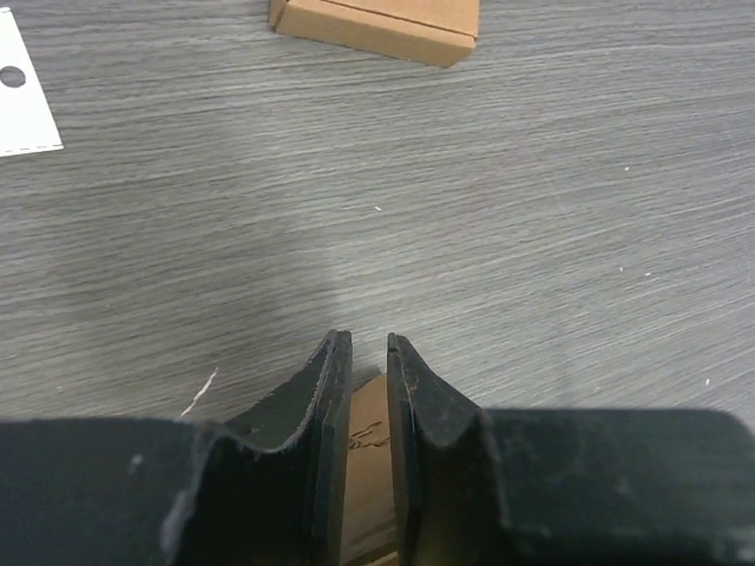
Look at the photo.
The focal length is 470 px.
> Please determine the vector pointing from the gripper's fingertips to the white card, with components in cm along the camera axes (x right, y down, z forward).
[-12.3, -7.7, 1.6]
